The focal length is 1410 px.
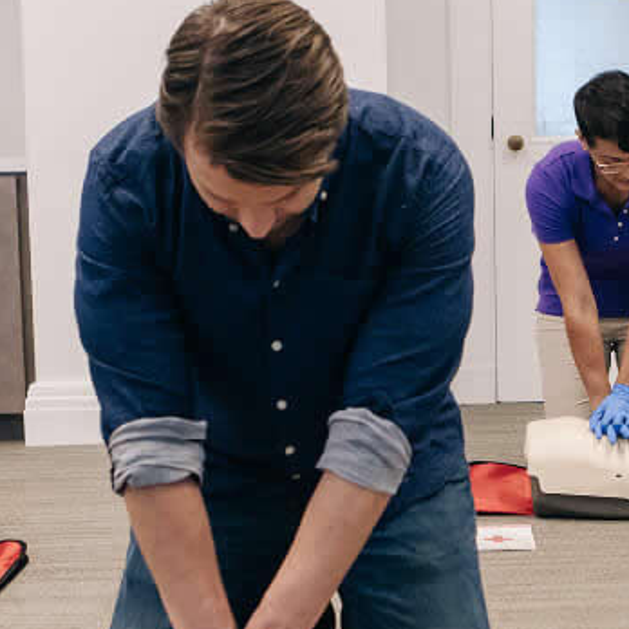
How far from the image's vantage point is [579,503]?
2.69 metres

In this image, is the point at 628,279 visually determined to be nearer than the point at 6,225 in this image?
Yes

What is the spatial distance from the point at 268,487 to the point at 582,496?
1.25 m

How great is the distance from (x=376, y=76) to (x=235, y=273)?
8.26 feet

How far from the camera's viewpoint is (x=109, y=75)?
3839mm

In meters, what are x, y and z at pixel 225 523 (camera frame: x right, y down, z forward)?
(-0.10, 0.24, 1.59)

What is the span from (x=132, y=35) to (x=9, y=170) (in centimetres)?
49

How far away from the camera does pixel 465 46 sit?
4.29 meters

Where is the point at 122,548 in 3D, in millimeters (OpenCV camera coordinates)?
(-354, 431, 2591)

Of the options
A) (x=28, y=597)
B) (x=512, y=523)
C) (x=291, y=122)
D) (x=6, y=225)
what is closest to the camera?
(x=291, y=122)

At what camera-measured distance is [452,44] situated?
4290 mm

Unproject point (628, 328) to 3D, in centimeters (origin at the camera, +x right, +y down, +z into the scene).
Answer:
(67, 3, 299)

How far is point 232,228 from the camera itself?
4.40 ft

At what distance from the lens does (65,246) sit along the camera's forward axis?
3843 millimetres

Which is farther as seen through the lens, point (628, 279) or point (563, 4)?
point (563, 4)

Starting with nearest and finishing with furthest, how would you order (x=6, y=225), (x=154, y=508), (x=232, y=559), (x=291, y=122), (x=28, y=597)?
(x=291, y=122) → (x=154, y=508) → (x=232, y=559) → (x=28, y=597) → (x=6, y=225)

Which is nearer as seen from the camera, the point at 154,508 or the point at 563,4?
the point at 154,508

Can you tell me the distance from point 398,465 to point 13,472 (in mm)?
2303

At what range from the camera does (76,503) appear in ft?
9.92

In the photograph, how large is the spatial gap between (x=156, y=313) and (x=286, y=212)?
0.76 ft

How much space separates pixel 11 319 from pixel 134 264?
2.58m

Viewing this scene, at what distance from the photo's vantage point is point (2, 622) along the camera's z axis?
2.15 metres

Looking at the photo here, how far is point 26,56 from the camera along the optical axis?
3.85 metres
